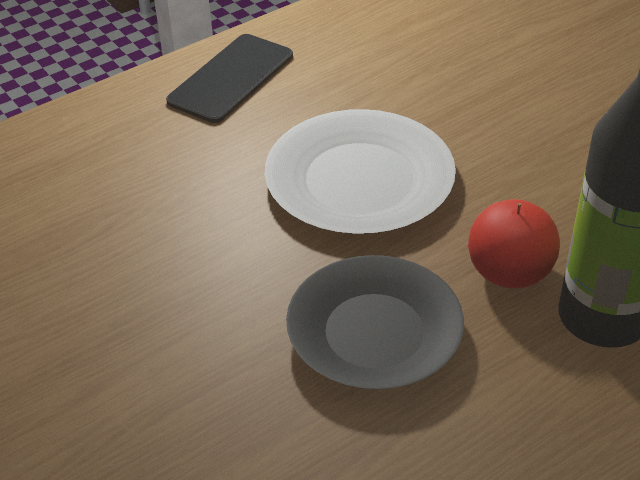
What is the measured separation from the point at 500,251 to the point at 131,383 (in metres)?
0.32

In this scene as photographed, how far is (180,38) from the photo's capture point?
8.022 feet

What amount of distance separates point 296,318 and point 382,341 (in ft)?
0.24

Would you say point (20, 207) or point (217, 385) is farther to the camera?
point (20, 207)

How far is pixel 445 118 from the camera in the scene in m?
1.09

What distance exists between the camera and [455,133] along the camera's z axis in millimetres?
1073

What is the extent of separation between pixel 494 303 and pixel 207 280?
250 millimetres

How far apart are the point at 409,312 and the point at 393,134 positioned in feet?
0.76

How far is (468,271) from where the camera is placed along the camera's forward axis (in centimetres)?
93.5

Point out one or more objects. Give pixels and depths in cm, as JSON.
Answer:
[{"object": "phone", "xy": [229, 78], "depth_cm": 113.6}]

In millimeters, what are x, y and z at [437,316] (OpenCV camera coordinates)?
(98, 64, 883)

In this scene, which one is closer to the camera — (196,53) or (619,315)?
(619,315)

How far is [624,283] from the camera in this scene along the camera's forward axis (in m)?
0.82

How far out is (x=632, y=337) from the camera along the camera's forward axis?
0.86m

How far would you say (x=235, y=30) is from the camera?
121.7cm

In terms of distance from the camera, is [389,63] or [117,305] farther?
[389,63]

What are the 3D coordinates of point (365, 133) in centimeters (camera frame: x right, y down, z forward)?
(4.5, -10.7, 106.3)

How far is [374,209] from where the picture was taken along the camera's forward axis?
989 millimetres
